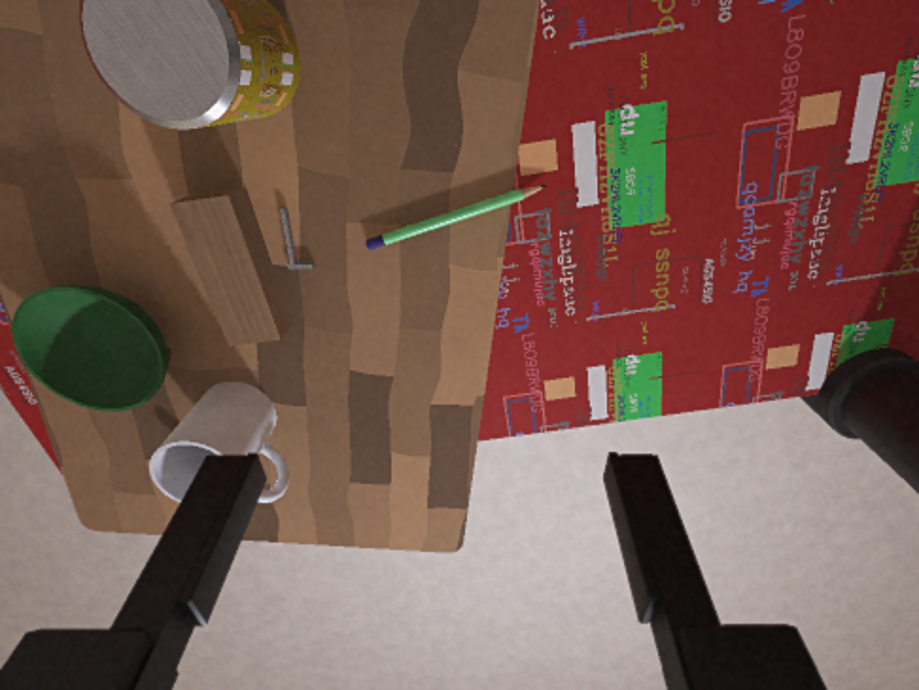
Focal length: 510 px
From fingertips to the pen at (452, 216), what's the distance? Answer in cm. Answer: Looks like 29.6 cm.
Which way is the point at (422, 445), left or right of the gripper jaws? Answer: For the point at (422, 445), it's left.
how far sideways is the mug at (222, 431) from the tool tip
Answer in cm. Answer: My estimate is 19.2 cm to the left.
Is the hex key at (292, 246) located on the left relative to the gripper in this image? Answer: Yes.
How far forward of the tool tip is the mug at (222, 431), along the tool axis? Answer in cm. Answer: About 20.5 cm, forward only.
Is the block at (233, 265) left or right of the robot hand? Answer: I'd say left.
